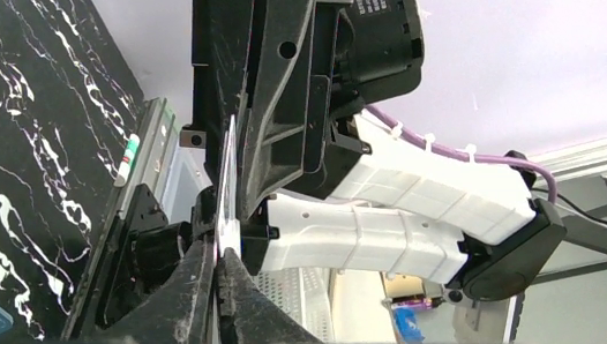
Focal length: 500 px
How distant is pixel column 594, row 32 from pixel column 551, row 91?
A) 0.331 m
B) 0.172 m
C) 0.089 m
C) 0.089 m
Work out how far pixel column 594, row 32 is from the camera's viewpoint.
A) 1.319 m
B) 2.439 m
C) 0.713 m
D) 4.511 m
C) 0.713 m
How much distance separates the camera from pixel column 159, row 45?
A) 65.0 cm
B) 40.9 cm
A) 65.0 cm
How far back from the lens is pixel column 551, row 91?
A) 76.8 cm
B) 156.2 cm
A) 76.8 cm
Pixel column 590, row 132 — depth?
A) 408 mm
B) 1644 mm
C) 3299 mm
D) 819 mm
D) 819 mm
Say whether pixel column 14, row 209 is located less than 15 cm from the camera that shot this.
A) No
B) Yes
A) No
